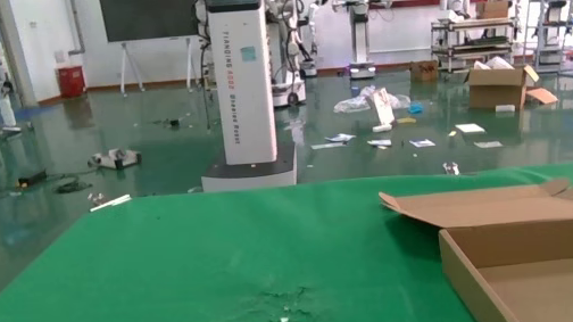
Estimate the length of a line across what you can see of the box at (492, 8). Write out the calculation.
Physical size: about 36.9 cm
Edges: (476, 10), (508, 8)
Size in pixels = sqrt((508 - 476)^2 + (10 - 8)^2) = 32 px
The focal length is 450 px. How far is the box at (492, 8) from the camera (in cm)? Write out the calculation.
Depth = focal length * physical size / size in pixels = 450 * 36.9 / 32 = 518.9 cm
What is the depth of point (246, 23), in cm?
212.6
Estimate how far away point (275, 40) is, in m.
4.10
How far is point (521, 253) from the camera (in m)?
0.51
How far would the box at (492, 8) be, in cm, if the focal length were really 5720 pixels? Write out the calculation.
Depth = focal length * physical size / size in pixels = 5720 * 36.9 / 32 = 6595.9 cm
